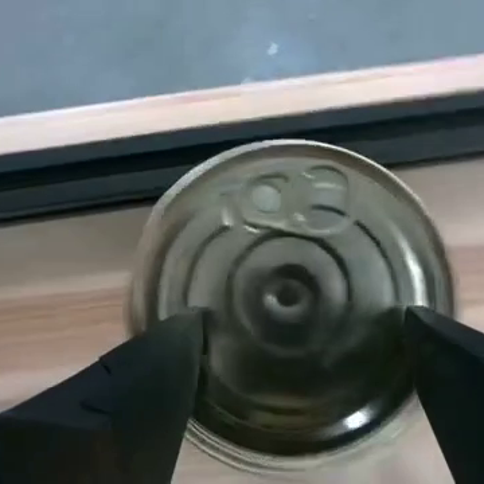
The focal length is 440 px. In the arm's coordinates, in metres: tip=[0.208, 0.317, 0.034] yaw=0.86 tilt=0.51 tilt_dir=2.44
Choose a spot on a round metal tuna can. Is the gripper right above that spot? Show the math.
Round metal tuna can: pixel (291, 242)
Where the gripper would land: (304, 322)
Gap right in the picture ≈ -0.003 m
Gap up in the picture ≈ 0.021 m
Picture right, in the arm's axes = (cos(yaw), sin(yaw)) = (cos(0.86), sin(0.86)) = (0.652, 0.758)
Picture up, in the arm's axes = (-sin(yaw), cos(yaw)) = (-0.758, 0.652)
Move = gap right × picture right + gap up × picture up = -0.003 × (0.652, 0.758) + 0.021 × (-0.758, 0.652) = (-0.018, 0.011) m
New position = tip + move = (0.208, 0.317) + (-0.018, 0.011) = (0.190, 0.328) m
Distance to move = √((-0.018)² + 0.011²) = 0.021 m
Lined up (within 0.02 m)? 0.021 ≥ 0.02, so no
